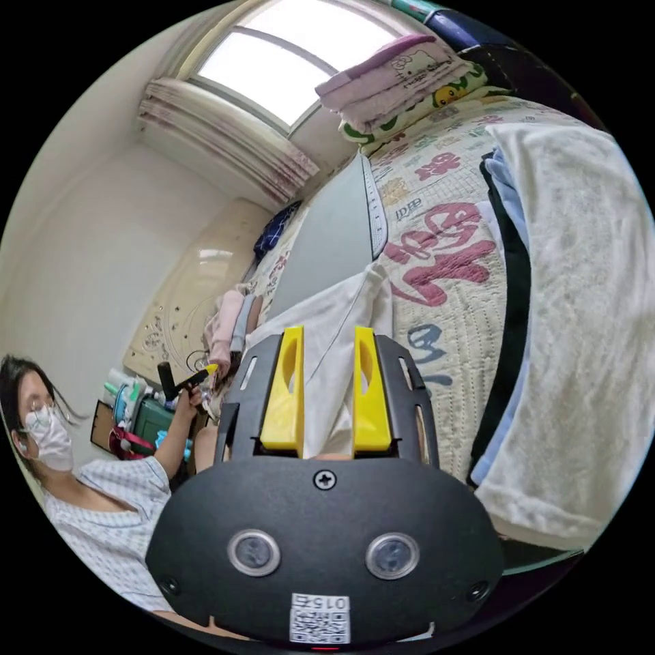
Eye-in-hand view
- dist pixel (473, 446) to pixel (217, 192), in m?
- 2.873 m
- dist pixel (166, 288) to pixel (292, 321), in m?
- 1.604 m
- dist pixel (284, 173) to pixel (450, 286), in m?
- 2.097 m
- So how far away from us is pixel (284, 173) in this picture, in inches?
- 60.8 in
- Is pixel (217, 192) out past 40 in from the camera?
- yes
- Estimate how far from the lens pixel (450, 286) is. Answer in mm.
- 253 mm
